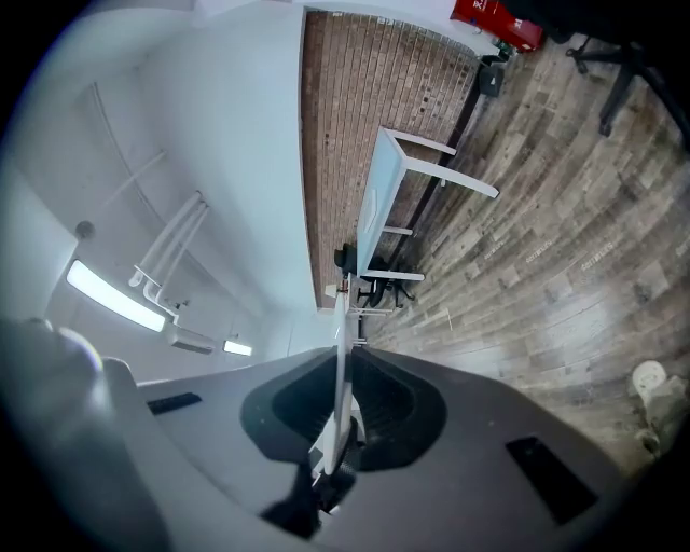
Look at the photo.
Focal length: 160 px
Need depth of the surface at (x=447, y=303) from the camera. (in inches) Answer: approximately 52.4 inches
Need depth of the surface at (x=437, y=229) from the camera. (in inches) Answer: approximately 62.7 inches
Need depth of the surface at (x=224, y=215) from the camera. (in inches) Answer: approximately 75.5 inches
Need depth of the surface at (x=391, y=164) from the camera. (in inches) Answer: approximately 31.7 inches
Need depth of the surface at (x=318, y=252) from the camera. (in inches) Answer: approximately 110.0 inches
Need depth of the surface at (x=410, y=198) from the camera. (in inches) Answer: approximately 70.6 inches
